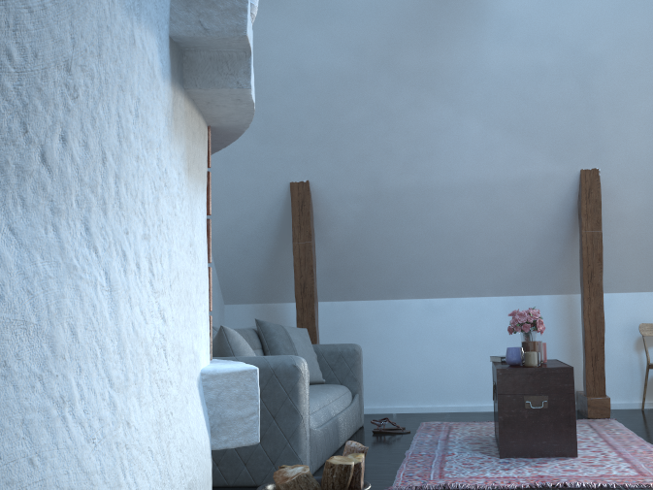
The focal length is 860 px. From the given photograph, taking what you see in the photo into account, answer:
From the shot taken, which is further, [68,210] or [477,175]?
[477,175]

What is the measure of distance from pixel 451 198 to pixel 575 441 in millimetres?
2505

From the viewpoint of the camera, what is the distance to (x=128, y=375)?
5.51ft

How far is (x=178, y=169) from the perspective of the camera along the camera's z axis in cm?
215

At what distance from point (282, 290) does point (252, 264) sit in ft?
1.17

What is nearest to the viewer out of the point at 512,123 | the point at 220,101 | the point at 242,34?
the point at 242,34

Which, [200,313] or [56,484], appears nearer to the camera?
[56,484]

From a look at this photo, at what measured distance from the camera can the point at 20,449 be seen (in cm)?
131

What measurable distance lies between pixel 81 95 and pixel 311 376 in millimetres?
4471

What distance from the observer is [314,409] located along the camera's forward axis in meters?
4.83

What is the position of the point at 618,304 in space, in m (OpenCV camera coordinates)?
(2.42, 0.49, 6.97)

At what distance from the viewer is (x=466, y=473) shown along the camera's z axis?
168 inches

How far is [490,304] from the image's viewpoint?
715 cm

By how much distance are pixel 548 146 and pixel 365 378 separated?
8.17ft

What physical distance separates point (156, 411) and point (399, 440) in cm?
401

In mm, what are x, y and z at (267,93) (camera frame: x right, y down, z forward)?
(-426, -1100, 6292)

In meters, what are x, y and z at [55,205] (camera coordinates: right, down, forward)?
(-0.50, -0.07, 1.63)

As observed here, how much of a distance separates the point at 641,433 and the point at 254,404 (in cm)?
394

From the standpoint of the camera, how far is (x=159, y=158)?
2.02 m

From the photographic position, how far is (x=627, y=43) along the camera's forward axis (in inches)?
226

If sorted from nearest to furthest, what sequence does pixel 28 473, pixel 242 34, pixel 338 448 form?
pixel 28 473 → pixel 242 34 → pixel 338 448

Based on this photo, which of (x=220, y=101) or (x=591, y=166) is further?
(x=591, y=166)

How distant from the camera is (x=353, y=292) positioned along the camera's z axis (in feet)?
23.9
